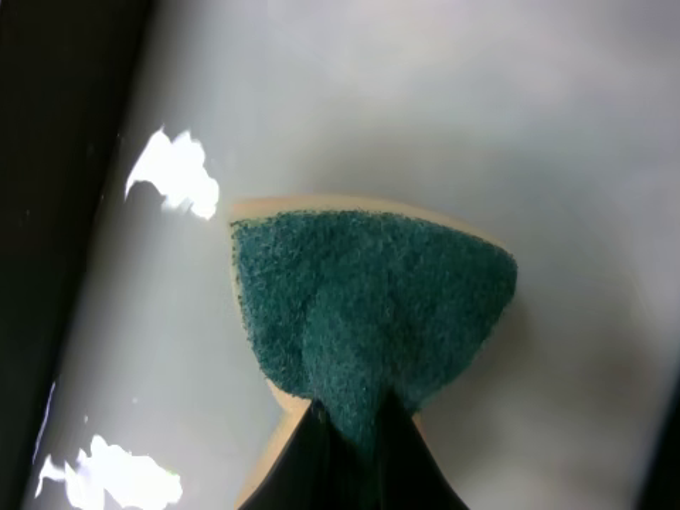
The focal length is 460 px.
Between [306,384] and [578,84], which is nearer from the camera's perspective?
[306,384]

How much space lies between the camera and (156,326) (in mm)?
128

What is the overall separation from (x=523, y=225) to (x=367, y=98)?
0.056 meters

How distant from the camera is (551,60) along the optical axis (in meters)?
0.124

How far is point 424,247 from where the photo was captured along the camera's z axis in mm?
95

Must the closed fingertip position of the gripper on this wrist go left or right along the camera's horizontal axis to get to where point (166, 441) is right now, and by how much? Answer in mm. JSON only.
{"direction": "left", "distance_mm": 52}

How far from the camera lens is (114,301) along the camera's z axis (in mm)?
127

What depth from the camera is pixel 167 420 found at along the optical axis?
130mm

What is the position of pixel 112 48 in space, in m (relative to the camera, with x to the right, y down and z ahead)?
(-0.055, -0.050, 0.113)

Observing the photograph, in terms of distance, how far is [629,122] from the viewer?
0.125 m

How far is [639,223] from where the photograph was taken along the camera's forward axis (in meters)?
0.126

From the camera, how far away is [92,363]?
5.04 inches

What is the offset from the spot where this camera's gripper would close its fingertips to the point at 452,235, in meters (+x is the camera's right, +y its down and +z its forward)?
(0.021, -0.038, 0.002)

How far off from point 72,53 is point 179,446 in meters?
0.103

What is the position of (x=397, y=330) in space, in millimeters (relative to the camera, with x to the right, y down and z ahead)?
(12, 15, 93)

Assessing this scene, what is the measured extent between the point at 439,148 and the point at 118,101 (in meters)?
0.085

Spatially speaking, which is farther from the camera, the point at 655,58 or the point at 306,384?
the point at 655,58

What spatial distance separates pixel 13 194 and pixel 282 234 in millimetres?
56

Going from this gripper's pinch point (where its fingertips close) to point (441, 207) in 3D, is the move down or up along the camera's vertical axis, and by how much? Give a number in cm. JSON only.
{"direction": "up", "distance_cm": 4.7}

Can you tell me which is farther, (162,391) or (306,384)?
(162,391)

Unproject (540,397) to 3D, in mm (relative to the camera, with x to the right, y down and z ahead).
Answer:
(58, 41, 129)

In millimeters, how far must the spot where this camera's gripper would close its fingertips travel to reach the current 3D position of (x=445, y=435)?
48

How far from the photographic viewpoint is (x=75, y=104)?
106 mm

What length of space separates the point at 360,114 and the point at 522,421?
0.323ft

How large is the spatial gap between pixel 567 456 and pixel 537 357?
31mm
